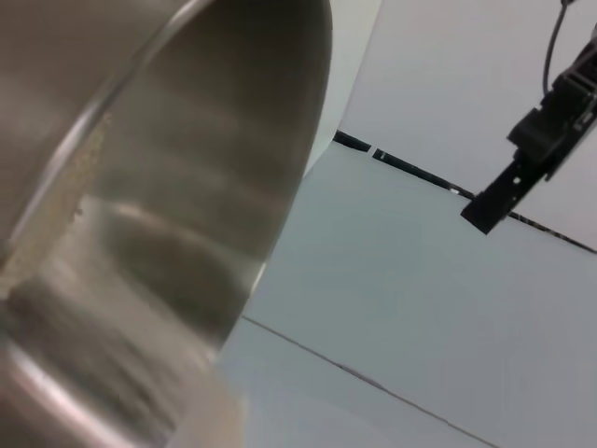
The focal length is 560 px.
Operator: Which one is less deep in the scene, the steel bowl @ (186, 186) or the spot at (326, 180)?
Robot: the steel bowl @ (186, 186)
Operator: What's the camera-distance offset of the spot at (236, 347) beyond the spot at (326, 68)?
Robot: 32.9 cm
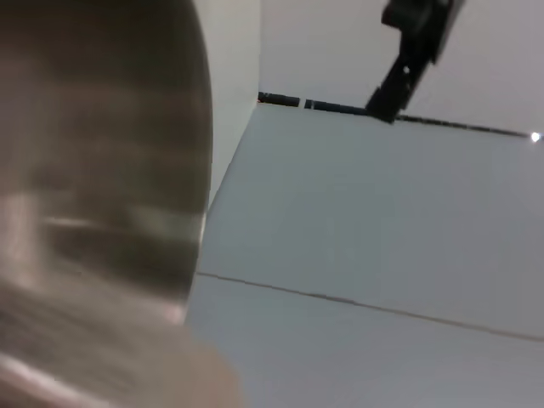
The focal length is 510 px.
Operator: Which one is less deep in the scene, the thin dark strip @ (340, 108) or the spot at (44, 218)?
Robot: the spot at (44, 218)
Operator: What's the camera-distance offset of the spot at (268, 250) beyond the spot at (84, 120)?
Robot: 36.3 cm
